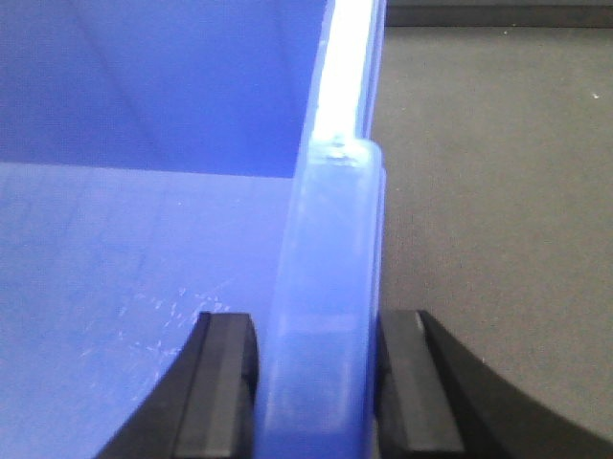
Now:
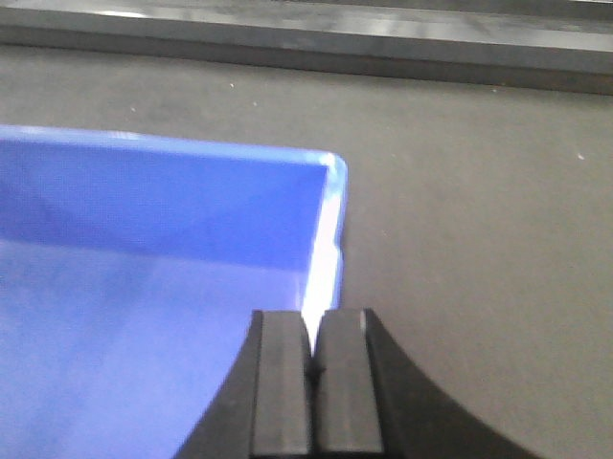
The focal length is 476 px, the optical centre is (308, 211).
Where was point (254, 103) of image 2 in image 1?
hidden
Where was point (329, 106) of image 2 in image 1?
hidden
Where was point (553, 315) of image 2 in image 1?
[569, 258]
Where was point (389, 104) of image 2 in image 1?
[396, 55]
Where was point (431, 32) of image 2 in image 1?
out of view
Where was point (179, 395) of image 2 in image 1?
hidden
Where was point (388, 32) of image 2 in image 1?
out of view
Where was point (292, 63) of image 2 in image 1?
hidden
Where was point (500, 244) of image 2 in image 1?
[515, 191]
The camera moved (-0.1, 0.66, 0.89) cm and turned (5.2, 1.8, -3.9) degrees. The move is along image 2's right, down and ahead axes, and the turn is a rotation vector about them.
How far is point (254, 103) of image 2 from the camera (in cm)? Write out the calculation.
Match in image 1: hidden, so can't triangulate
Estimated depth ≈ 84.7 cm
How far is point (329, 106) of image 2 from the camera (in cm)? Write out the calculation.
Match in image 1: hidden, so can't triangulate
Estimated depth ≈ 83.9 cm
